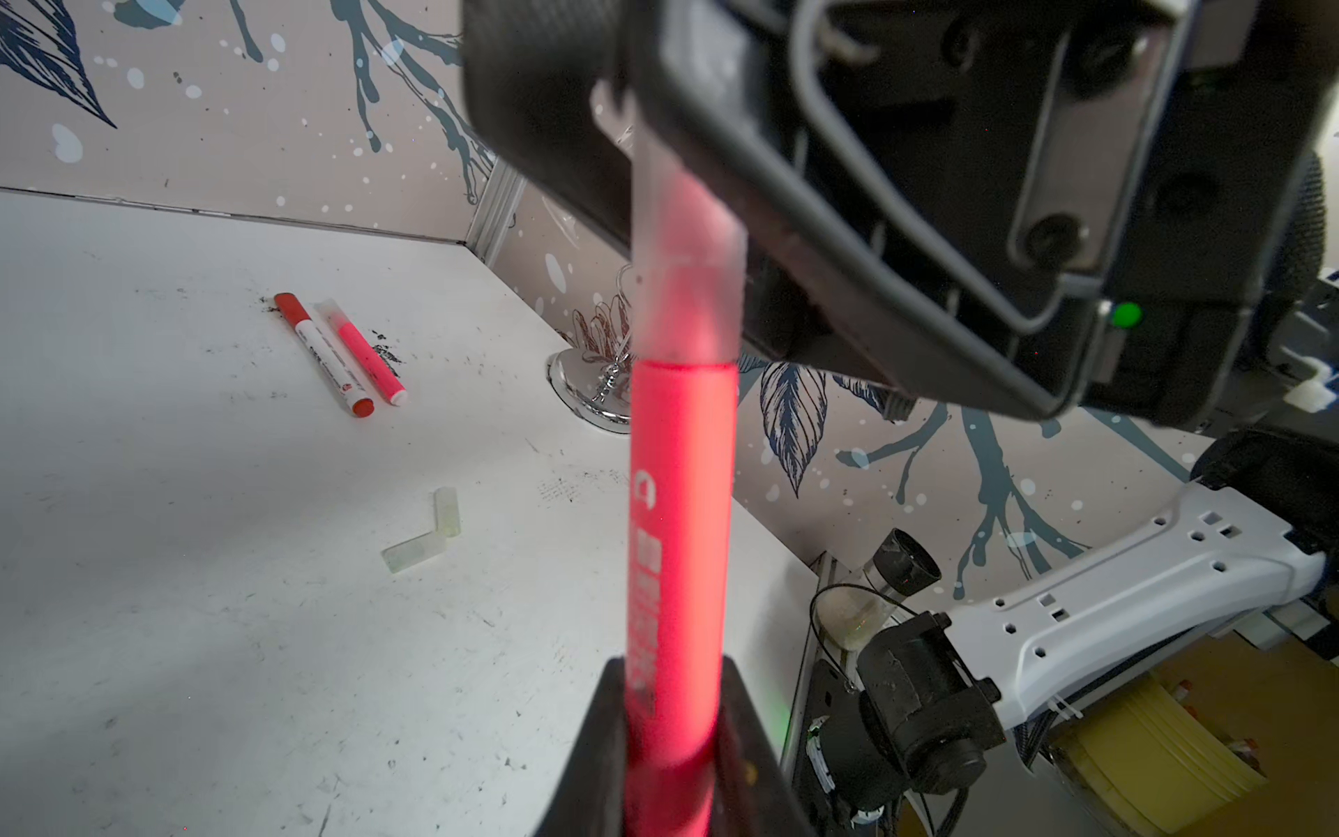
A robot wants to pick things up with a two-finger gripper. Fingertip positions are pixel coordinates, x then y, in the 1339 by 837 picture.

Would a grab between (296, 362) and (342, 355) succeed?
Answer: Yes

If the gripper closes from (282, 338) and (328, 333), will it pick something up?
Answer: Yes

